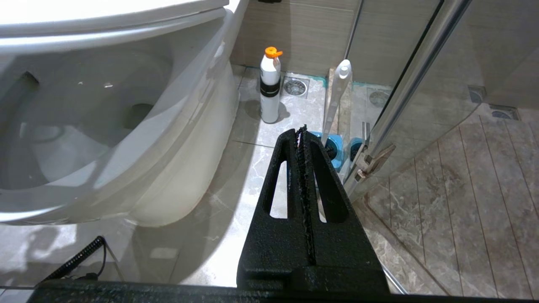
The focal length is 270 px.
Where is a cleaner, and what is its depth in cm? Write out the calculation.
Location: (270, 83)
Edges: (259, 84), (280, 85)
Apparent size = sqrt((280 - 259)**2 + (85 - 84)**2) = 21 px
Real size ~ 6.1 cm
Distance = focal length * real size / apparent size = 270 * 6.1 / 21 = 78.4 cm
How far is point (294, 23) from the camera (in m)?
0.91
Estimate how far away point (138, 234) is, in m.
0.73
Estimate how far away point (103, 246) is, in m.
0.71
